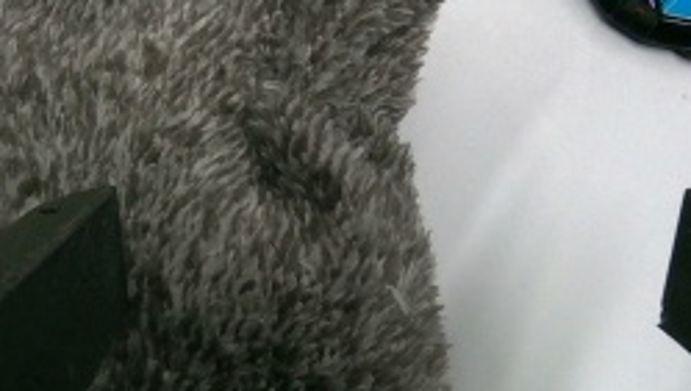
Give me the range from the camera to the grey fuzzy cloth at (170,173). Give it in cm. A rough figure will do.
11 centimetres.
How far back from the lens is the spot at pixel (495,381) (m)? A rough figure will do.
0.16 metres.
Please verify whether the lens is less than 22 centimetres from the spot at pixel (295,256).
Yes.
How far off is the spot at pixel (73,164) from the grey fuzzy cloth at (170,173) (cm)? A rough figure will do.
2 centimetres.
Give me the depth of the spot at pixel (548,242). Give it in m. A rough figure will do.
0.17 metres.
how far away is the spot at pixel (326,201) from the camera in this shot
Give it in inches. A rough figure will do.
4 inches.
